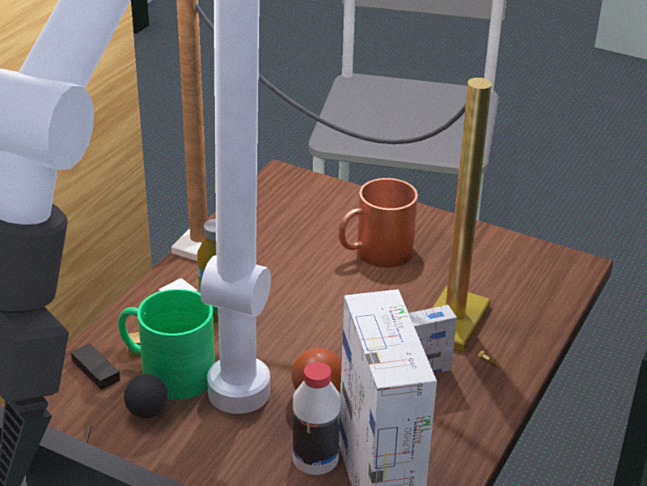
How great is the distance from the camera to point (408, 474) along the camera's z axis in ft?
4.082

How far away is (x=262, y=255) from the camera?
172.4cm

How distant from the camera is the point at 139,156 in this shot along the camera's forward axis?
2.093m

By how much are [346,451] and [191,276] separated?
0.424m

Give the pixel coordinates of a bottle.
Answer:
[316,421]

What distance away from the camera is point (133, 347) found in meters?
1.506

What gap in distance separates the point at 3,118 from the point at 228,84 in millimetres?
455

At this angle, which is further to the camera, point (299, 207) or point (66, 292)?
point (66, 292)

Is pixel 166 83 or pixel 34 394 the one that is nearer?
pixel 34 394

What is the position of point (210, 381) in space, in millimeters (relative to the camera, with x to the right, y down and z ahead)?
(-138, 170, 1450)

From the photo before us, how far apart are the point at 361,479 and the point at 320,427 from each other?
76 mm

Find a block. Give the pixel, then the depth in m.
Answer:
(95, 366), 1.496 m

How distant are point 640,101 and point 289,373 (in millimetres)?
2871

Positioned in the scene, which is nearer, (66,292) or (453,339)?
(453,339)

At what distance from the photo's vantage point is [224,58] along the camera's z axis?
1210mm

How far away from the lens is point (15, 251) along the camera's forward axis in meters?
0.818

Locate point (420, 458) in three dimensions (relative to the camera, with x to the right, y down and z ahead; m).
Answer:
(0.102, 0.224, 1.234)

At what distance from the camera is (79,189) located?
1957 mm

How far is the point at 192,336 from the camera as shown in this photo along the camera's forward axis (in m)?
1.421
